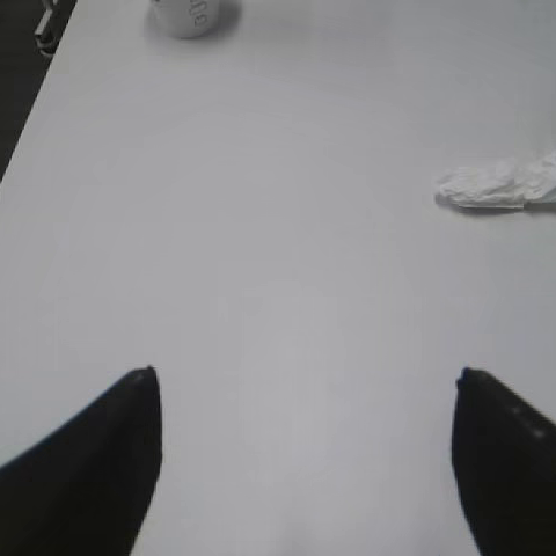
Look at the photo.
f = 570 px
With respect to the fingers, the tissue at column 509, row 182 is located on the right.
Moving straight along its axis, the tool tip reaches the level of the tissue at column 509, row 182 after 30cm.
